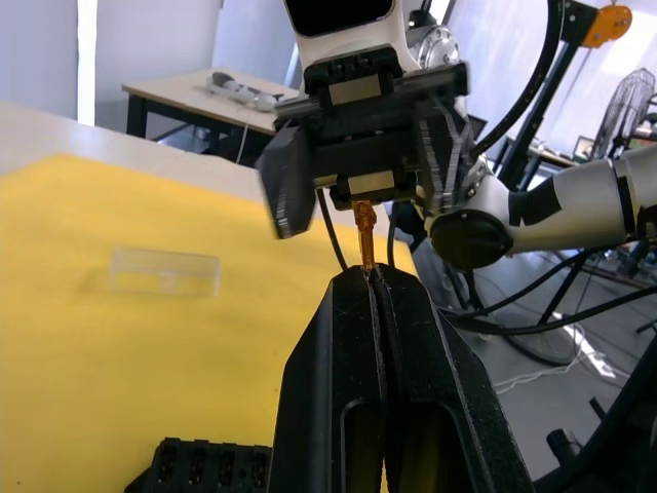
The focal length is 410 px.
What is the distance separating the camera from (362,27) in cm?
15.5

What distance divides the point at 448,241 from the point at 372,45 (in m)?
0.217

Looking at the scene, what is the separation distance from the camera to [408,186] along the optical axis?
171 mm

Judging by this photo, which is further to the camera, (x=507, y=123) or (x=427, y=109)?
(x=507, y=123)

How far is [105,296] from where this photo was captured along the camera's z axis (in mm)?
343

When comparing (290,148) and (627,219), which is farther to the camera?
(627,219)

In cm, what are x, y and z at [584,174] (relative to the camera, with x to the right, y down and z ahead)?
(20.2, -5.6, 31.8)

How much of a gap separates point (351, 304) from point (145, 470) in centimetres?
22.5

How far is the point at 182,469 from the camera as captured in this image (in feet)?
0.684

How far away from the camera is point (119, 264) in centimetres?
36.2

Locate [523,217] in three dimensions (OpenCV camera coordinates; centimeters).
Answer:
(16.3, -2.3, 33.9)

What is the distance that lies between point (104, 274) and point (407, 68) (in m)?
0.325

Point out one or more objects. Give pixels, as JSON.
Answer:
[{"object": "clear cover", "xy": [165, 273]}]

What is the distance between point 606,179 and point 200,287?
35.0 cm

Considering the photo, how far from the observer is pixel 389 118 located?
0.511 ft

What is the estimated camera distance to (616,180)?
298 millimetres

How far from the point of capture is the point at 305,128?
0.536 feet

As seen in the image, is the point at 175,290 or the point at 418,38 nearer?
the point at 418,38
